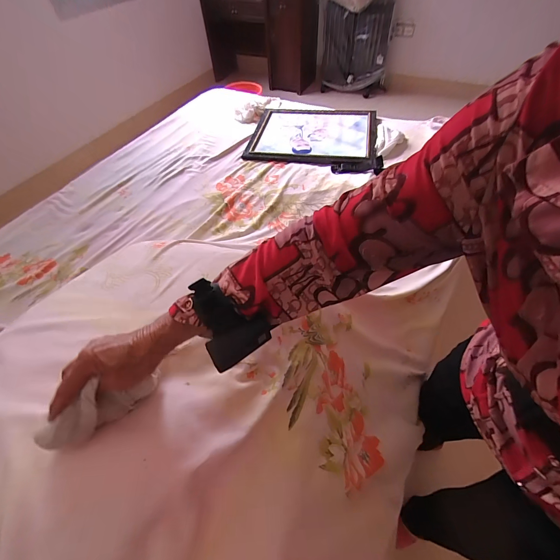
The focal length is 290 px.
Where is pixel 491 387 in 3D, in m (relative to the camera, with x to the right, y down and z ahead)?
(0.261, 0.133, 0.358)

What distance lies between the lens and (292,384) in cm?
44.2

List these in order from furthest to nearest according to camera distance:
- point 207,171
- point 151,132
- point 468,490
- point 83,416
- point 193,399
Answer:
point 151,132
point 207,171
point 468,490
point 193,399
point 83,416

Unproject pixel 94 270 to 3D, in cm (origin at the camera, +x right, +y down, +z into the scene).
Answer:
(-38.1, -2.0, 59.7)

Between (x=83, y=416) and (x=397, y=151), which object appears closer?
(x=83, y=416)

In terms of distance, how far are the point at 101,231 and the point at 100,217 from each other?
87 millimetres

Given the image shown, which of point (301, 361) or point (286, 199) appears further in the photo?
point (286, 199)

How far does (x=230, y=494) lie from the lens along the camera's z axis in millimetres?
321

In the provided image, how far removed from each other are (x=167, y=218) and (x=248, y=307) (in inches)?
36.31

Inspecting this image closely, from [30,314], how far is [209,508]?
0.47 metres

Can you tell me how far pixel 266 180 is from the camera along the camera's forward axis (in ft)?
4.12

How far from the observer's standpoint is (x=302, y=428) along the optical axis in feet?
1.42

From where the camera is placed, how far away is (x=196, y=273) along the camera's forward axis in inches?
20.42

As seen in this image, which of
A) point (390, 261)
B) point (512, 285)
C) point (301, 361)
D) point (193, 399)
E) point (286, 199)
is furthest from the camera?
point (286, 199)

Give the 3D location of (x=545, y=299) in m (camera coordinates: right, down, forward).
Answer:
(0.180, 0.013, 0.197)

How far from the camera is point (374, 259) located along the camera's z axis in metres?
0.28

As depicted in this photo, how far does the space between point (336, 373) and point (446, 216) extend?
388 mm

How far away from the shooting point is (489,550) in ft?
1.76

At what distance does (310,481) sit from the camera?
0.40m

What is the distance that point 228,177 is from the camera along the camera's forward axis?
1.27 meters

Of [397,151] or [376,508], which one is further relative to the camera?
[397,151]

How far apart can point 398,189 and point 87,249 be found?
109.6 centimetres

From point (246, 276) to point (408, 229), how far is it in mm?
165
